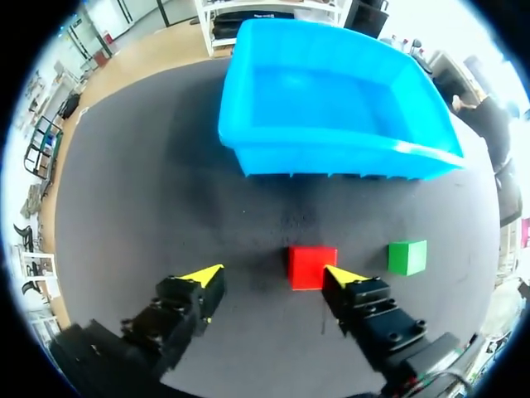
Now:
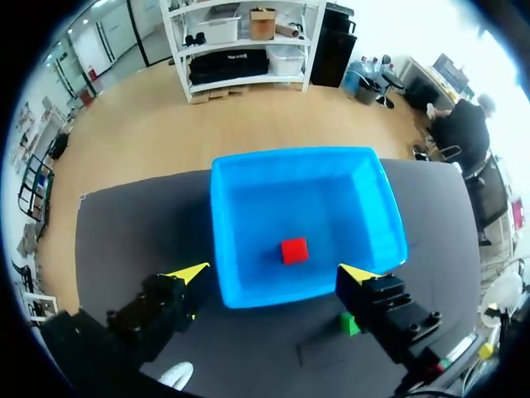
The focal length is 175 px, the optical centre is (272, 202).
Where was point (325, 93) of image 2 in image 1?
hidden
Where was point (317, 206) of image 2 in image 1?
[356, 100]
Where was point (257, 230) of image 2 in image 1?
[283, 104]
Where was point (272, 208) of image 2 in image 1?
[304, 88]
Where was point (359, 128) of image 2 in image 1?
hidden
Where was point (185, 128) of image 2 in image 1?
hidden
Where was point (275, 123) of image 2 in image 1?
hidden
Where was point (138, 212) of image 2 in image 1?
[139, 103]
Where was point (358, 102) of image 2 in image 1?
hidden
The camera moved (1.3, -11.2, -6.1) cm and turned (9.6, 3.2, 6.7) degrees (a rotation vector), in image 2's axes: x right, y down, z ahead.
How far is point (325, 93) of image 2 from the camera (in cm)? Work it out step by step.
Same point in image 1: hidden, so can't triangulate
Depth ≈ 142.8 cm
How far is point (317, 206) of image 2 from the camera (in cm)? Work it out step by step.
Same point in image 1: (356, 100)
Lens distortion: too large to triangulate
Depth ≈ 25.6 cm
